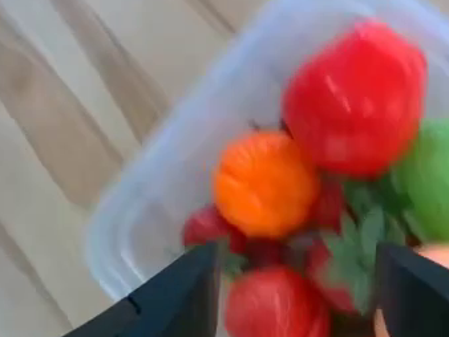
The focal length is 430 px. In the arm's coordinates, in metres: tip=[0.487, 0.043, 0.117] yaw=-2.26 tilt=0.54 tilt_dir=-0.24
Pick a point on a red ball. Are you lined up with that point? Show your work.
Red ball: at (356, 81)
Where the gripper would land: (340, 250)
Offset right in the image ≈ 0.011 m
Offset up in the image ≈ 0.064 m
Image right, in the arm's axes = (cos(yaw), sin(yaw)) = (cos(-2.26), sin(-2.26)) = (-0.636, -0.772)
Image up, in the arm's axes = (-sin(yaw), cos(yaw)) = (0.772, -0.636)
Move = offset right · image right + offset up · image up = 0.011 · (-0.636, -0.772) + 0.064 · (0.772, -0.636) = (0.042, -0.049) m
Goal = tip + move = (0.487, 0.043) + (0.042, -0.049) = (0.529, -0.006) m
Distance to move = √(0.042² + (-0.049)²) = 0.065 m
Lined up (within 0.02 m)? 0.065 ≥ 0.02, so no
